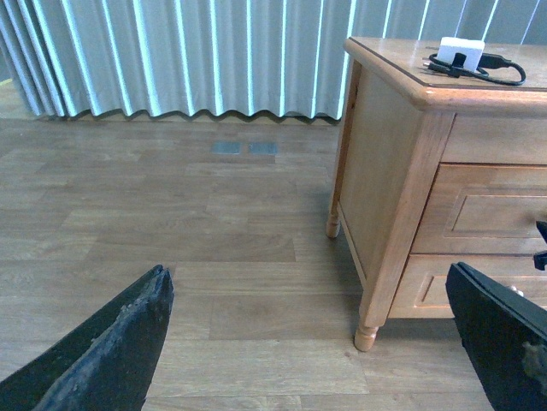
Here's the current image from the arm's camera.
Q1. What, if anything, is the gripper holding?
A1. The gripper is not holding anything.

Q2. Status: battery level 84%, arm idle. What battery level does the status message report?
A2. The status message reports a battery level of 84%.

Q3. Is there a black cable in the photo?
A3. Yes, there is a black cable in the photo.

Q4. Depth ordering question: the spot at pixel (272, 201) in front of the wooden cabinet at (389, 163) relative to the camera? True or false?
A4. false

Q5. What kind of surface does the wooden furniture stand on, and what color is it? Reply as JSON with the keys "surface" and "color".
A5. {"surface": "wood-look plank floor", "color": "greyish brown"}

